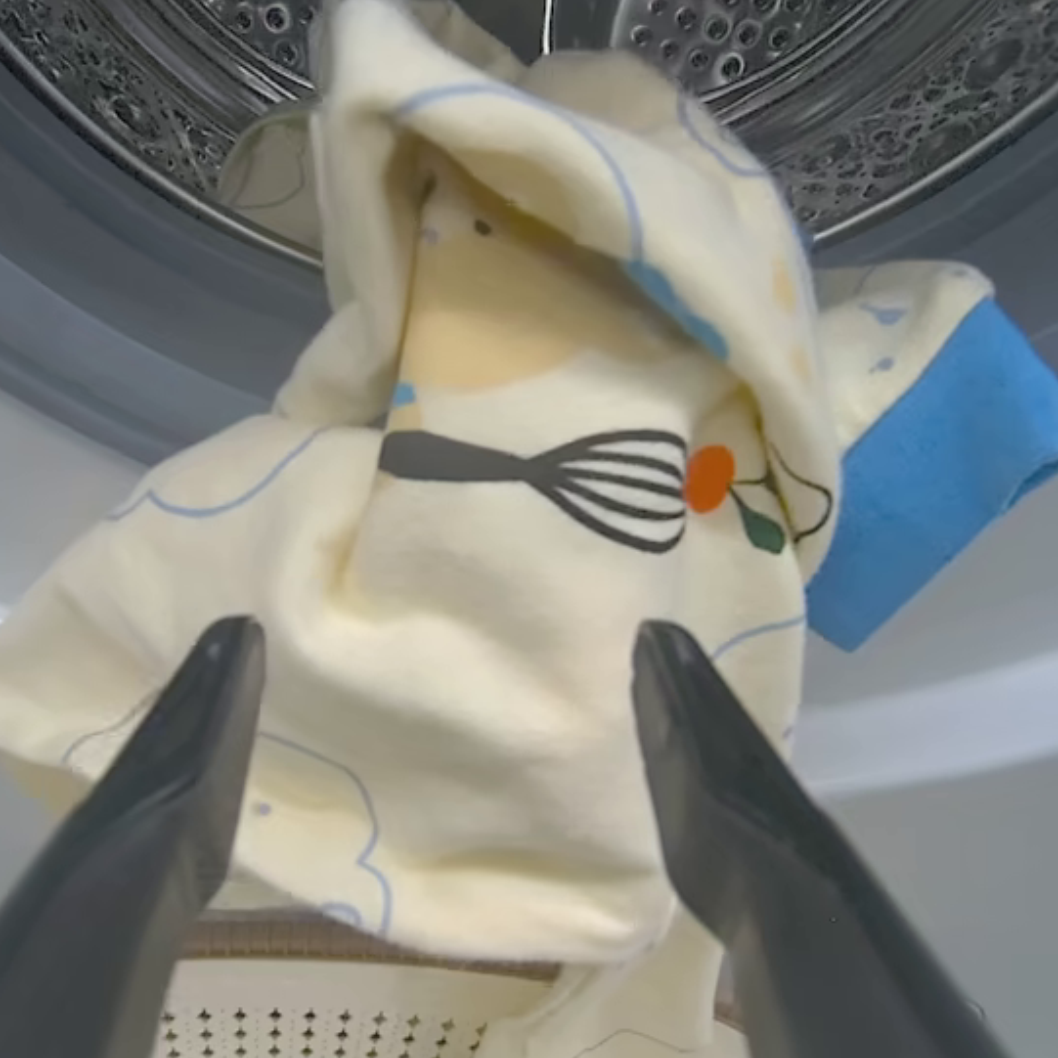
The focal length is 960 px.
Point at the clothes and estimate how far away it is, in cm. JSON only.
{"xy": [489, 671], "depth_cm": 14.7}
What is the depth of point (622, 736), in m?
0.150
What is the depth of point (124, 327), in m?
0.184
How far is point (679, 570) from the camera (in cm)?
15.4
